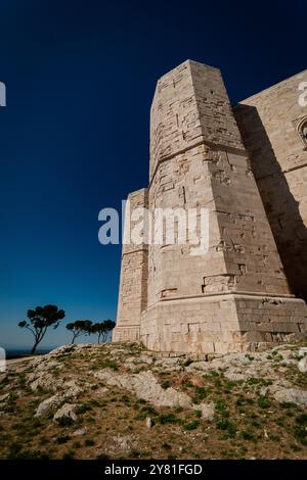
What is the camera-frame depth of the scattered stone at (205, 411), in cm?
387.7
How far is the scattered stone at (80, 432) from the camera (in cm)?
357.7
